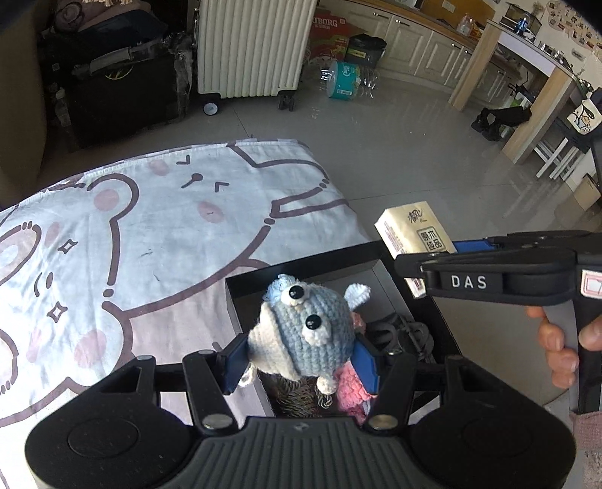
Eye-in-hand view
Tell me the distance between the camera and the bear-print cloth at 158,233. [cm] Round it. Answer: 33 centimetres
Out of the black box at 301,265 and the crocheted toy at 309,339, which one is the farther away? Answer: the black box
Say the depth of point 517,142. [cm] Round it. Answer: 111 centimetres
